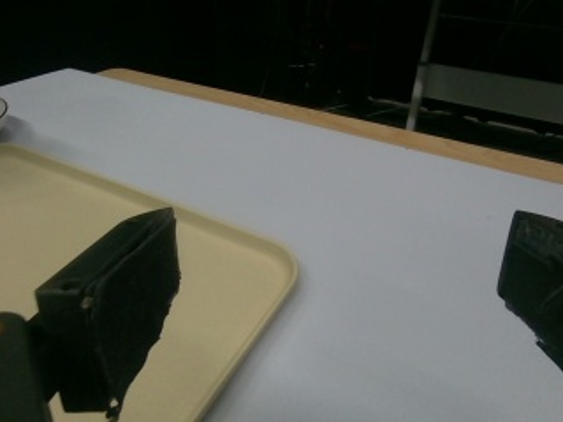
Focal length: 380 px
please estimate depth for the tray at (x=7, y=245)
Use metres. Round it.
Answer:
0.30 metres
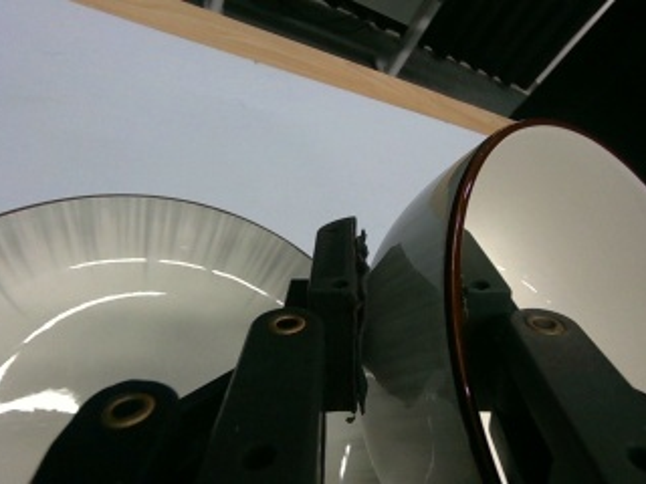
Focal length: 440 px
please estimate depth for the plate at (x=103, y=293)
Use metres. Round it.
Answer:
0.18 metres
